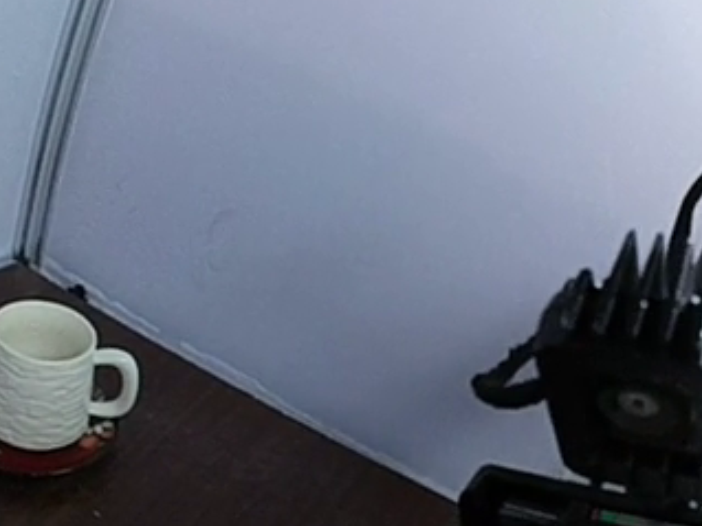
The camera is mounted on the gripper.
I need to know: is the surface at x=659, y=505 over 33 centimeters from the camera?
nope
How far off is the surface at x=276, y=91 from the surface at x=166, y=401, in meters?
about 0.325 meters
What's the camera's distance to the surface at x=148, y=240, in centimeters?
about 84.6 centimeters
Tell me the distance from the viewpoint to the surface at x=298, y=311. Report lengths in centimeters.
about 79.6 centimeters
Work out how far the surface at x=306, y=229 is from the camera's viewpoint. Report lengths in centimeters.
about 77.2 centimeters
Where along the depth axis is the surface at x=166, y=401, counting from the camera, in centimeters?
about 70.0 centimeters
